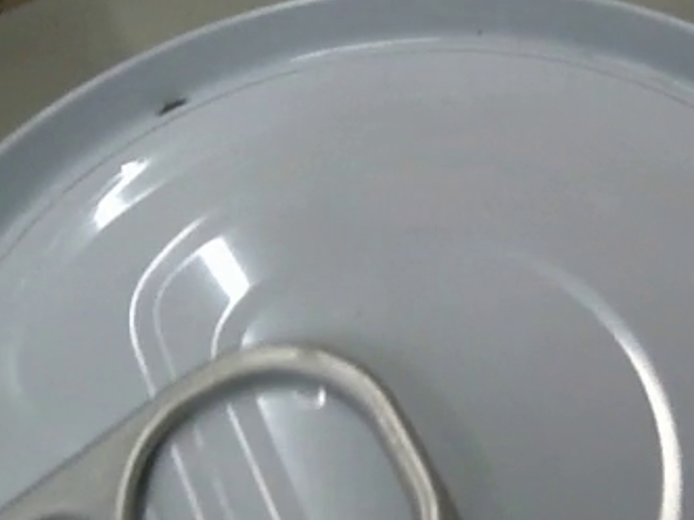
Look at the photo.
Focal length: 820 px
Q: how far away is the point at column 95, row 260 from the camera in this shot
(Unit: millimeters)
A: From the viewpoint of this photo, the point at column 95, row 260 is 137 millimeters away.
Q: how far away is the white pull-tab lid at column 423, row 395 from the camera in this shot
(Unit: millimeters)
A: From the viewpoint of this photo, the white pull-tab lid at column 423, row 395 is 115 millimeters away.
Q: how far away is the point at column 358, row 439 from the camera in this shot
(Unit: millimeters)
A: From the viewpoint of this photo, the point at column 358, row 439 is 113 millimeters away.
